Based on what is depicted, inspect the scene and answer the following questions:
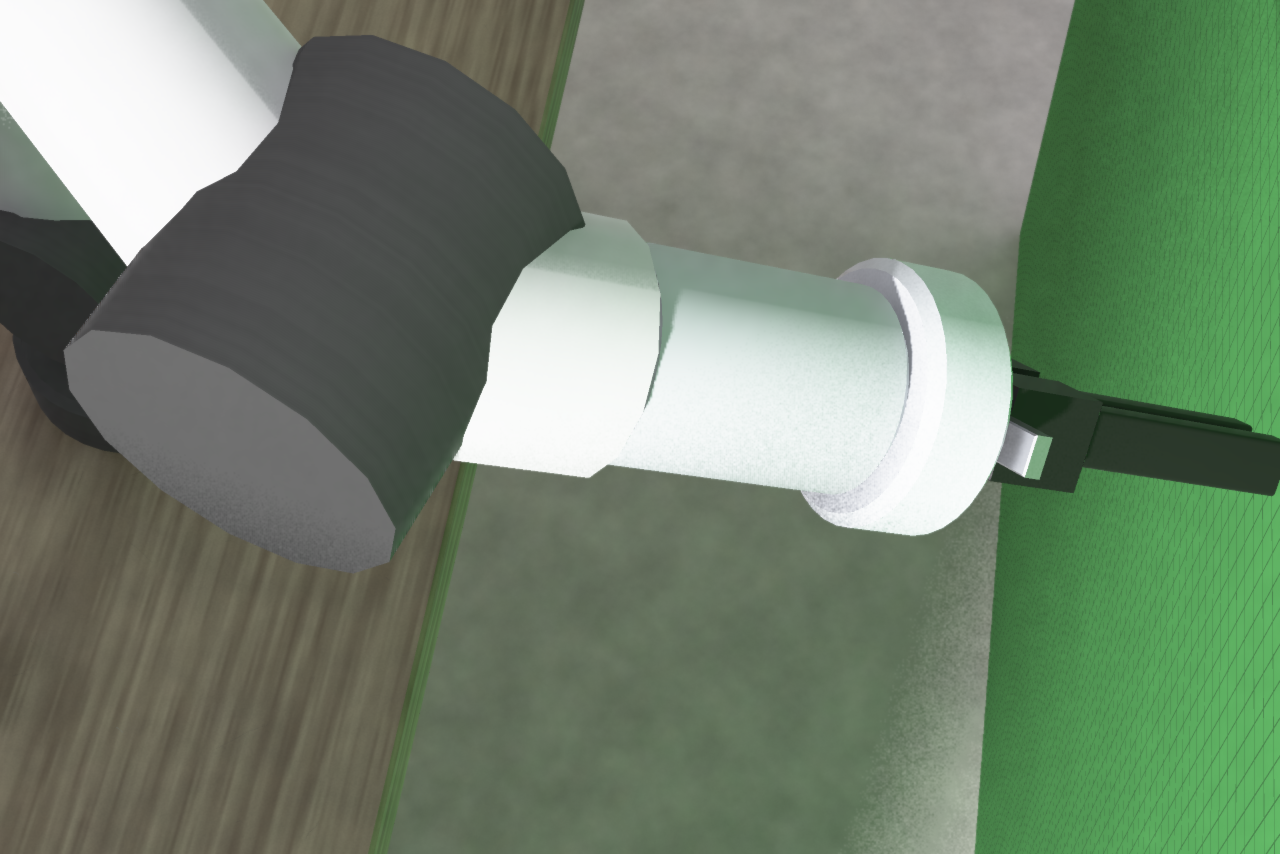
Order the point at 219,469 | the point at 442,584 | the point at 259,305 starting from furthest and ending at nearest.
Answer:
the point at 442,584 → the point at 219,469 → the point at 259,305

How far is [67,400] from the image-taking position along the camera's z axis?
0.883 m

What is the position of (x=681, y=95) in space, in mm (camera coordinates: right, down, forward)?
(45, -361, 2225)

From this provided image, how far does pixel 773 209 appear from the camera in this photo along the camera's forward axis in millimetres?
2140

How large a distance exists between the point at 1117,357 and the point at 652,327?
0.814m

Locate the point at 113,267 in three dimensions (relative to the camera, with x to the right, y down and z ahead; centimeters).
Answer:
(-20.9, -6.3, 81.1)

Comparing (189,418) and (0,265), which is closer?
(189,418)

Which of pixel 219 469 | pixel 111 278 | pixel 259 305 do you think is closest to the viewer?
pixel 259 305

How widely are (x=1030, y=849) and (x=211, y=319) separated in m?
1.054

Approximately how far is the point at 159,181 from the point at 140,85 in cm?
2.3

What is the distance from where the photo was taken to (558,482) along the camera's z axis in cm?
196.7

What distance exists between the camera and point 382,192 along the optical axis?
1.467 ft

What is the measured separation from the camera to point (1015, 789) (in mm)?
1508

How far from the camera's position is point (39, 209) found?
801 mm

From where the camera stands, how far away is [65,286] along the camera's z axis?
0.807 meters

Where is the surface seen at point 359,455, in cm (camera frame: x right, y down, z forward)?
(-5.9, 0.6, 43.2)

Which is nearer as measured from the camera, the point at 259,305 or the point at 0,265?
the point at 259,305

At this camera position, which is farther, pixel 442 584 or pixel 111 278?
pixel 442 584

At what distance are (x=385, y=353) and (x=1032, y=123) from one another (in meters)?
1.849

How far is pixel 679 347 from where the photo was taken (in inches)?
19.41

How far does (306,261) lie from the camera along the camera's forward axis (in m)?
0.435

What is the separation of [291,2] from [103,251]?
0.288m

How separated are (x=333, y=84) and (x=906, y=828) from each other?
141.5 cm
